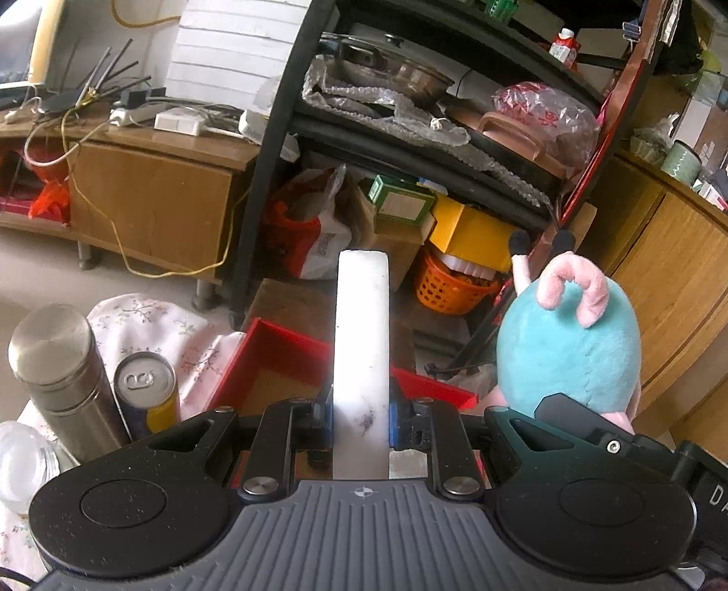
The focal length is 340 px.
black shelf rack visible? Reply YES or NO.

YES

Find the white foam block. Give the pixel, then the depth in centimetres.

[362, 345], 11.8 cm

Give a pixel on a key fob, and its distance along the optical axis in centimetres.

no key fob in view

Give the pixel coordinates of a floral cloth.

[150, 328]

